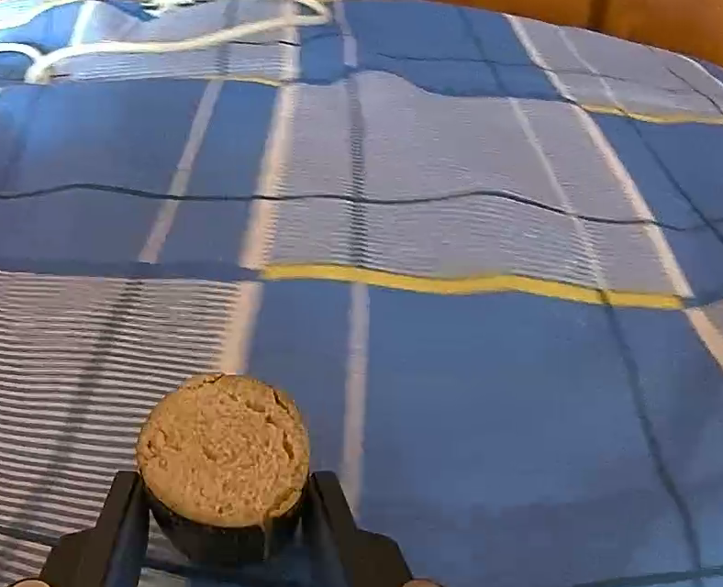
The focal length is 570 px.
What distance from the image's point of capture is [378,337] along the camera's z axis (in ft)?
0.562

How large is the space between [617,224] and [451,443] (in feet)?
0.444

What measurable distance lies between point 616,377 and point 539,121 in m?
0.163

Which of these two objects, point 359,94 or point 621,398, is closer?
point 621,398

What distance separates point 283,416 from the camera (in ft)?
0.353

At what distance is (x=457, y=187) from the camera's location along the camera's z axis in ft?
0.762

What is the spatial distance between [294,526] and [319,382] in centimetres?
5.8

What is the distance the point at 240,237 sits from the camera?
20.5 centimetres

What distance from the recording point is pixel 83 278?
0.603 ft

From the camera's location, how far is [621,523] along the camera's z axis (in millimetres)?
127

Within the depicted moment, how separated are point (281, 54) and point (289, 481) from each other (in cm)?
28.4

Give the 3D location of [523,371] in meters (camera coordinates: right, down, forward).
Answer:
(0.049, 0.022, 0.165)

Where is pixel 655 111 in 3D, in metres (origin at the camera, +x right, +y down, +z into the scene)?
(0.191, -0.114, 0.310)

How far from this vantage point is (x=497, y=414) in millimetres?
153

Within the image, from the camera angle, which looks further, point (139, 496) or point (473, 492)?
point (473, 492)

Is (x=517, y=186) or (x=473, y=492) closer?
(x=473, y=492)

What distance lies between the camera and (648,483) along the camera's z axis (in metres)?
0.136
